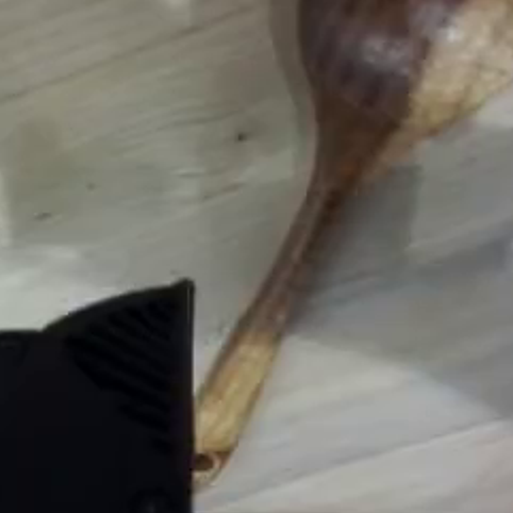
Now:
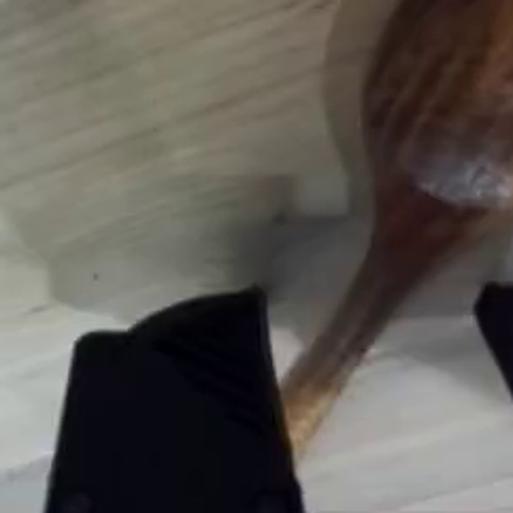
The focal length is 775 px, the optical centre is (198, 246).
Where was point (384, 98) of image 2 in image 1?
[314, 19]
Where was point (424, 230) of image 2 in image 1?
[354, 141]
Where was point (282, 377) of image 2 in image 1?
[246, 300]
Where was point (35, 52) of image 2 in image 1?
out of view
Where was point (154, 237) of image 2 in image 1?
[138, 149]
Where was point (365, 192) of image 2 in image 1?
[308, 116]
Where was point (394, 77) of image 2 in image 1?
[321, 2]
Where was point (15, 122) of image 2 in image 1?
[33, 37]
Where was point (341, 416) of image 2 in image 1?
[301, 347]
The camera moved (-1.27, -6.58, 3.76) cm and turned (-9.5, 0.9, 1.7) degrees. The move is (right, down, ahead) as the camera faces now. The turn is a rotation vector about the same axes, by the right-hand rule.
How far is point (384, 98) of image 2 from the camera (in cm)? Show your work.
Match in image 1: (314, 19)
Lens distortion: small
Corrected for the turn = (314, 19) rotated by (9.5, -0.9, -1.7) degrees = (300, -132)
Parallax in y = -132 − 98 = -230 px
Pixels from centre = -132 − 246 = -378 px
Depth = (focal length × move down − pixels from centre × move ahead) / parallax = (775 × (-6.58) − (-378) × 3.76) / (-230) = (-5099.5 − (-1421.28)) / (-230) = -3678.22 / (-230) = 16.0 cm
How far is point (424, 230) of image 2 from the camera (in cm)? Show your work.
Match in image 1: (354, 141)
Lens distortion: small
Corrected for the turn = (354, 141) rotated by (9.5, -0.9, -1.7) degrees = (342, 2)
Parallax in y = 2 − 230 = -228 px
Pixels from centre = 2 − 246 = -244 px
Depth = (focal length × move down − pixels from centre × move ahead) / parallax = (775 × (-6.58) − (-244) × 3.76) / (-228) = (-5099.5 − (-917.44)) / (-228) = -4182.06 / (-228) = 18.3 cm
